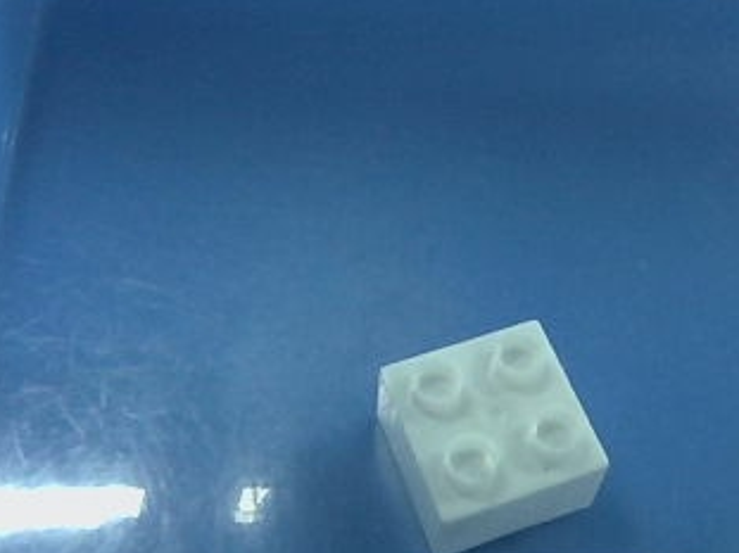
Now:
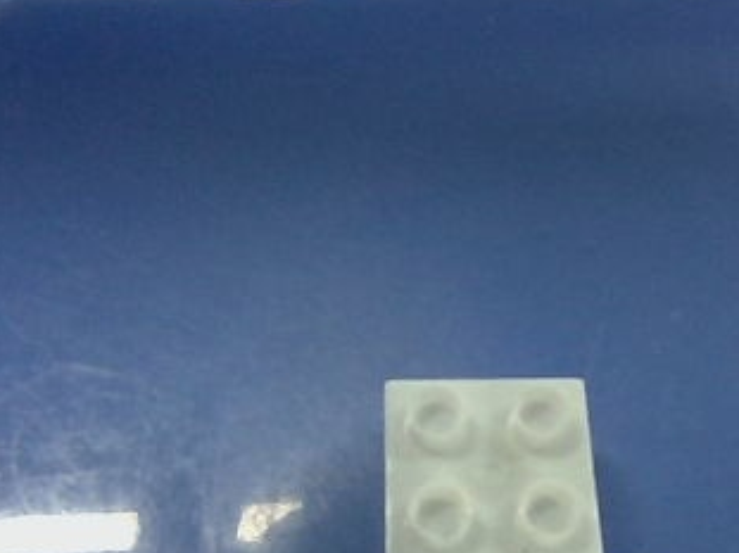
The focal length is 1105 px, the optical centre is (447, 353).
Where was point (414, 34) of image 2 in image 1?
[432, 16]
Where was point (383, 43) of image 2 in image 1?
[405, 24]
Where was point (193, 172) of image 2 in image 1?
[235, 127]
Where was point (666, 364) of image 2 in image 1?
[637, 309]
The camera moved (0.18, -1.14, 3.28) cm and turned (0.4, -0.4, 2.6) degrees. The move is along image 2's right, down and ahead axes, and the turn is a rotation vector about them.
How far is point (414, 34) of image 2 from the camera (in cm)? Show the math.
In image 1: (432, 16)
Lens distortion: small
Corrected for the turn = (432, 16) rotated by (-0.4, 0.4, -2.6) degrees = (425, 25)
Disparity in x = 425 - 414 = 11 px
Pixels from centre = 425 - 447 = -22 px
Depth = (focal length * move right - pixels from centre * move ahead) / disparity = (1105 * 0.18 - (-22) * 3.28) / 11 = (198.9 - (-72.16)) / 11 = 271.06 / 11 = 24.6 cm
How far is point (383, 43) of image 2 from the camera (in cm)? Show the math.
In image 1: (405, 24)
Lens distortion: small
Corrected for the turn = (405, 24) rotated by (-0.4, 0.4, -2.6) degrees = (398, 35)
Disparity in x = 398 - 383 = 15 px
Pixels from centre = 398 - 447 = -49 px
Depth = (focal length * move right - pixels from centre * move ahead) / disparity = (1105 * 0.18 - (-49) * 3.28) / 15 = (198.9 - (-160.72)) / 15 = 359.62 / 15 = 24.0 cm
